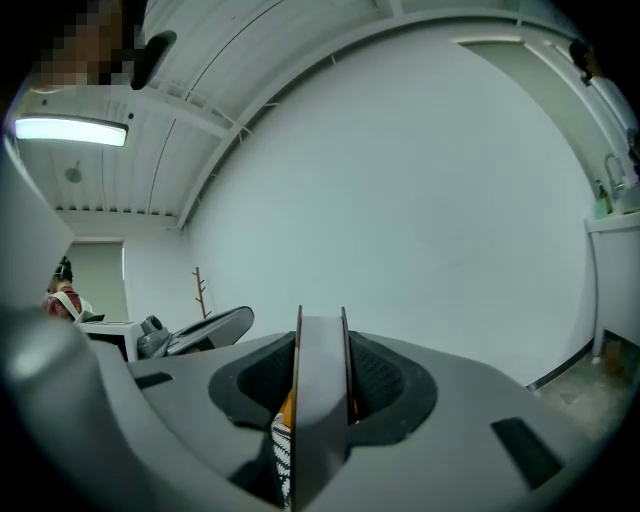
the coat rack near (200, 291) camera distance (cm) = 142.3
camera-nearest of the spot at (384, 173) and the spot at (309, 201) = spot at (384, 173)
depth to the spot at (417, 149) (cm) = 58.5
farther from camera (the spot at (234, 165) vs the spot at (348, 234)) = spot at (234, 165)
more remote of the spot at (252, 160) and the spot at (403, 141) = spot at (252, 160)
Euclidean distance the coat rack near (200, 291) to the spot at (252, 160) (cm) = 149.5
